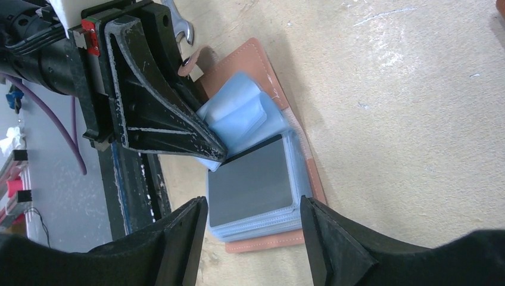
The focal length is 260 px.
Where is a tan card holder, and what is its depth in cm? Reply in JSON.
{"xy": [248, 61], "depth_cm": 19.5}
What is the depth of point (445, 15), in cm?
14.5
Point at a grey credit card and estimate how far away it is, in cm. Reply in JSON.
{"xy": [249, 186], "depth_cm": 19.7}
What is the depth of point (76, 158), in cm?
44.4
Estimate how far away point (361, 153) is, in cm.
17.3
